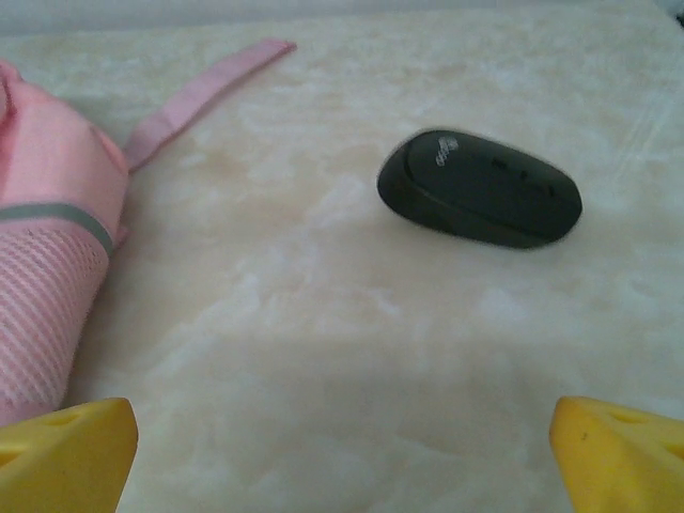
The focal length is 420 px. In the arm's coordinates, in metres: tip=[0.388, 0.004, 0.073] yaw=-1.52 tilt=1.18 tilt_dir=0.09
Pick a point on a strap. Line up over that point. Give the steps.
Strap: pixel (204, 90)
Spot straight below the gripper: (360, 490)
Error right in the picture ~ -0.108 m
Error up in the picture ~ 0.270 m
Picture right, in the arm's axes = (cos(yaw), sin(yaw)) = (cos(-1.52), sin(-1.52)) = (0.051, -0.999)
Picture up, in the arm's axes = (-sin(yaw), cos(yaw)) = (0.999, 0.051)
Move = error right * picture right + error up * picture up = -0.108 * (0.051, -0.999) + 0.270 * (0.999, 0.051) = (0.264, 0.122) m
New position = tip + move = (0.388, 0.004) + (0.264, 0.122) = (0.652, 0.126) m
Length of the move = sqrt(0.264**2 + 0.122**2) = 0.291 m
Already lined up (within 0.02 m)? 0.291 >= 0.02, so no
